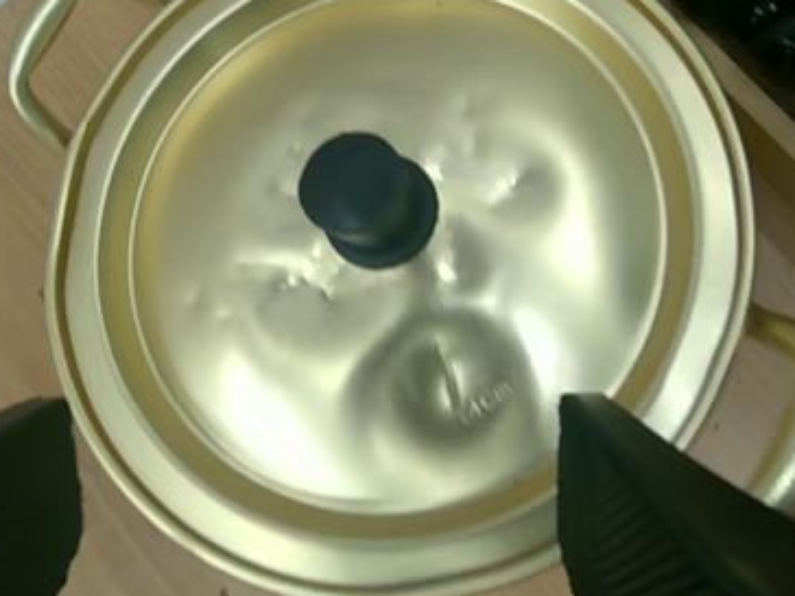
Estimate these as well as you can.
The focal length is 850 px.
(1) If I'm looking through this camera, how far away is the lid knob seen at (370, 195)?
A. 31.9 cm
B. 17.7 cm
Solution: B. 17.7 cm
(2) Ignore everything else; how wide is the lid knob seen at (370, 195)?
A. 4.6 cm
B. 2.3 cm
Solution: B. 2.3 cm
